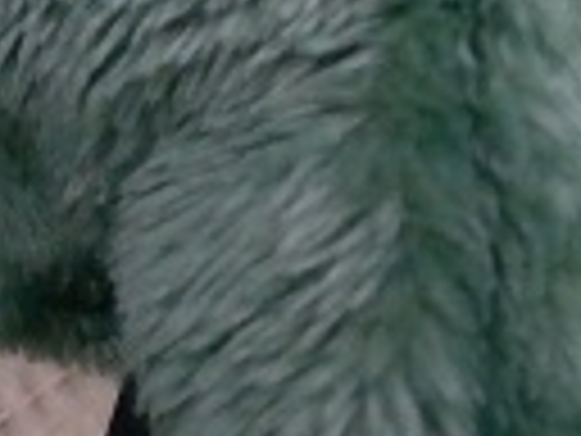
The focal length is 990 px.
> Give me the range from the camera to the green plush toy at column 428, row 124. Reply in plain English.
Somewhere near 2.6 inches.
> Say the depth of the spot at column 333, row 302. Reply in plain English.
2.6 inches from the camera.
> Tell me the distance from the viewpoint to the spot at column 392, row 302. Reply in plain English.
Roughly 2.6 inches.
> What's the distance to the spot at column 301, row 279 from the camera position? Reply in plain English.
Roughly 2.6 inches from the viewpoint.
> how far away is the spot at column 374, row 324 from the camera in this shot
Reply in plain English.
Roughly 2.6 inches from the viewpoint.
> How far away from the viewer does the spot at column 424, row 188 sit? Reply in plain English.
About 2.6 inches from the camera.
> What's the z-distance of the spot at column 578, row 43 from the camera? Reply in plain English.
2.5 inches or so.
